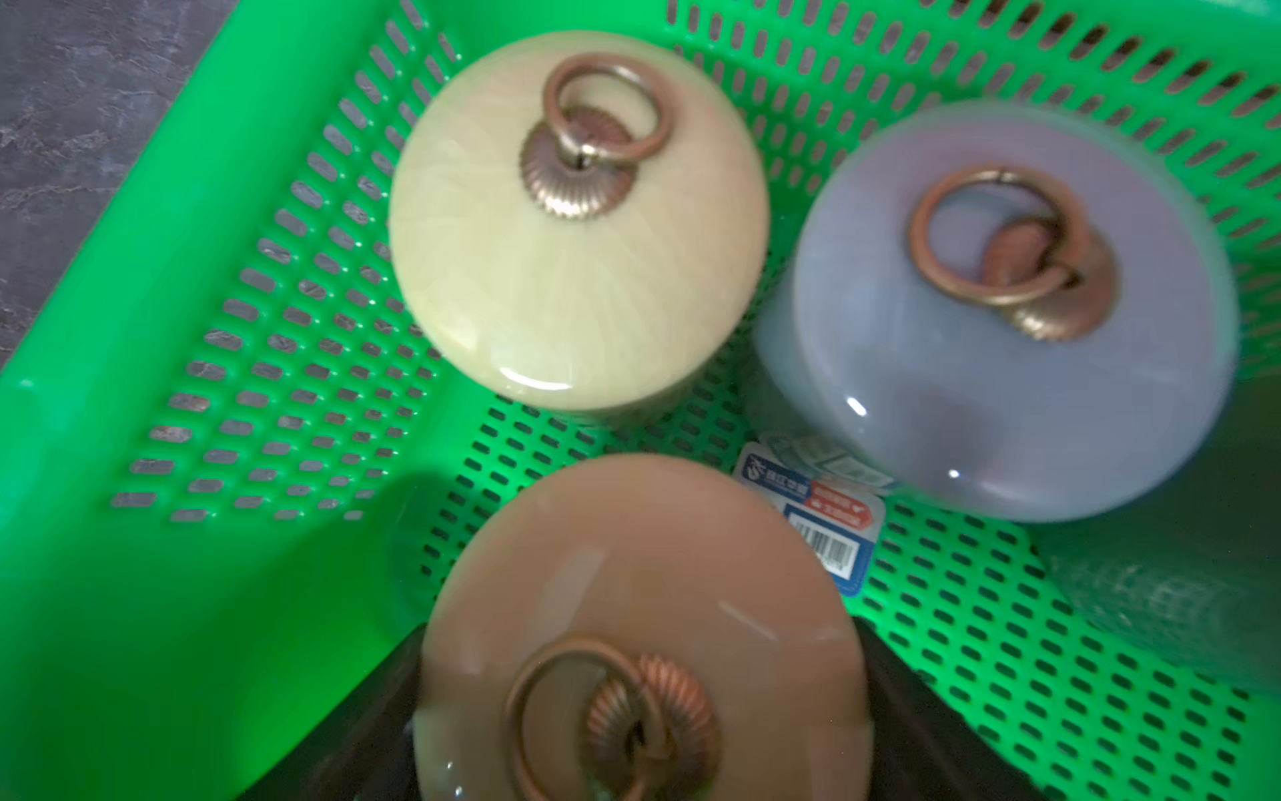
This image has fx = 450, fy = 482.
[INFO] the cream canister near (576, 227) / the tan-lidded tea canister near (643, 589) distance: 59 millimetres.
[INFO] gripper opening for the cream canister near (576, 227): 76 millimetres.
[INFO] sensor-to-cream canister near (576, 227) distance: 82 millimetres.
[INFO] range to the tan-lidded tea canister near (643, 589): 67 millimetres.
